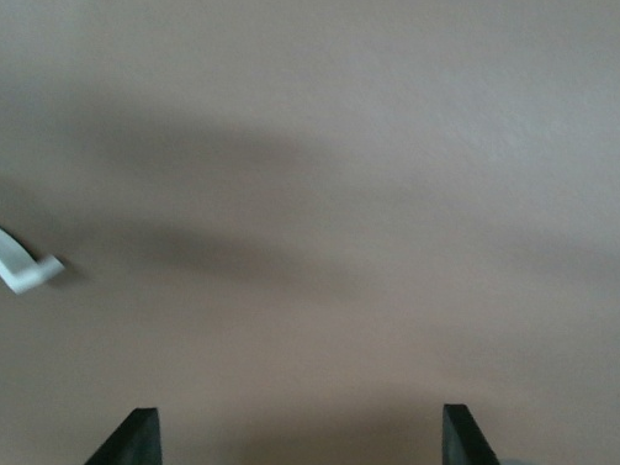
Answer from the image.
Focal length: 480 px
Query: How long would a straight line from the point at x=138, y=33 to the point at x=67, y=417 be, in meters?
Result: 0.291 metres
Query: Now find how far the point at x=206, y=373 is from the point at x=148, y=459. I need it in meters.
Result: 0.233 metres
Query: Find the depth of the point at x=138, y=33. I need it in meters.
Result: 0.313 metres
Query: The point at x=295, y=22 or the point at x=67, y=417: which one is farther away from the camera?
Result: the point at x=67, y=417
